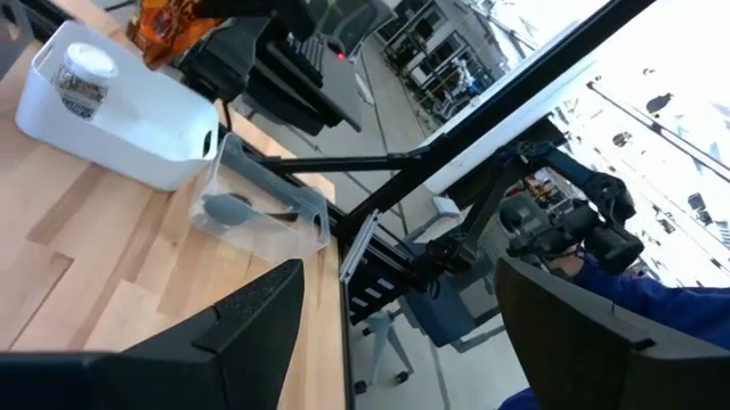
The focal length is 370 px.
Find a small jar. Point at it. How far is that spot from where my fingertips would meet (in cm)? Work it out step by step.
Where the fingertips would meet: at (402, 273), depth ≈ 11.0 cm
Small jar: at (87, 70), depth ≈ 36.3 cm
Forward = object depth - fingertip depth = 36.3 - 11.0 = 25.3 cm
Right of the fingertips ≈ -29.0 cm
Down from the fingertips ≈ -15.7 cm
Straight-line distance = √(forward² + right² + down²) = √(25.3² + (-29.0)² + (-15.7)²) = 41.6 cm
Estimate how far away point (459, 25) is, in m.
4.571
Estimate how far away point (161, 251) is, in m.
0.431
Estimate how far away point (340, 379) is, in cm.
52.3
